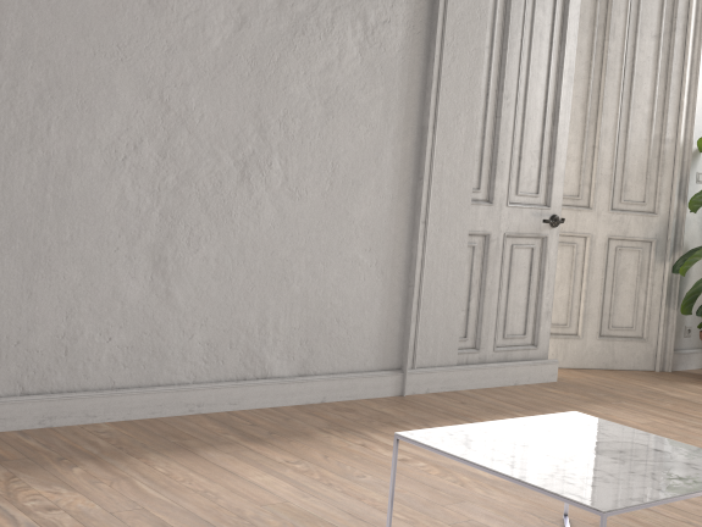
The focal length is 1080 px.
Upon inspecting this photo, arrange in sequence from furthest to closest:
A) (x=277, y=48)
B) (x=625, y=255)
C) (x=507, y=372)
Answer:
(x=625, y=255)
(x=507, y=372)
(x=277, y=48)

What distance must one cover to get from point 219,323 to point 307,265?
1.80 feet

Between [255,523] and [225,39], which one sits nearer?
[255,523]

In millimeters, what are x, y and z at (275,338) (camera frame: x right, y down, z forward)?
(-367, 365, 5393)

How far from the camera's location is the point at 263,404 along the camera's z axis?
5.37 meters

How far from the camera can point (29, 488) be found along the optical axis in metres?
3.91

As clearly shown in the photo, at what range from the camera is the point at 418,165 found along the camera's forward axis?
5805 millimetres

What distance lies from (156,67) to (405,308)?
191cm

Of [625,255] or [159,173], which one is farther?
[625,255]

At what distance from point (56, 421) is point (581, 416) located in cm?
225

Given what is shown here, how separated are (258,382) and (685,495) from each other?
2.75m

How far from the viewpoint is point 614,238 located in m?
7.13

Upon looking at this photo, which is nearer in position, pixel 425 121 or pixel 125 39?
pixel 125 39

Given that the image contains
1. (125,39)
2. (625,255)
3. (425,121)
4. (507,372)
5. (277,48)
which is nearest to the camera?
(125,39)

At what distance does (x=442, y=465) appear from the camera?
4555 mm

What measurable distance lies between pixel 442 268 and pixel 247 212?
1302 mm

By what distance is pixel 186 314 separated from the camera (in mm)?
5085

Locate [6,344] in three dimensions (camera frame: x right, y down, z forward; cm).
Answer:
(-140, 33, 461)

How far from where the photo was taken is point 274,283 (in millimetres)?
5349

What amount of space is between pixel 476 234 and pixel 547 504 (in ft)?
7.66

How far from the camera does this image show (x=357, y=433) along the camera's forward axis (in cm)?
499

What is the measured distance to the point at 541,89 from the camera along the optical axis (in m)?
6.36

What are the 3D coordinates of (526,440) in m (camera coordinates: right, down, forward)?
(0.56, 0.56, 3.42)
